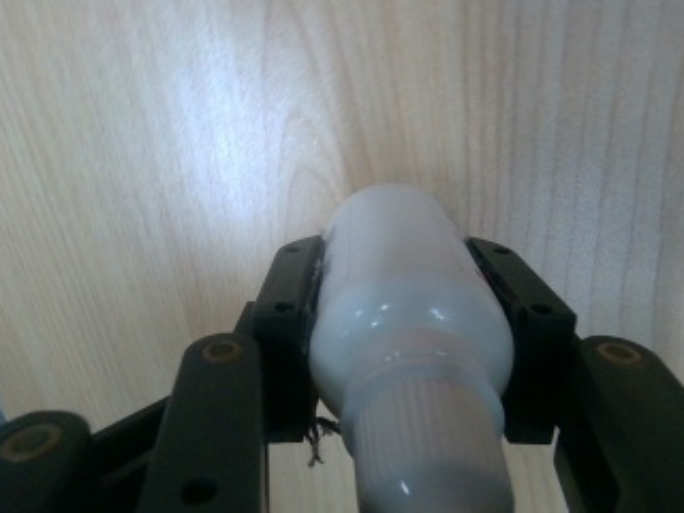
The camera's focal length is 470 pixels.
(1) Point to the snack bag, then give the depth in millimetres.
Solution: Not visible.
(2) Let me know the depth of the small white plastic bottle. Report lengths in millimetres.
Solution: 68
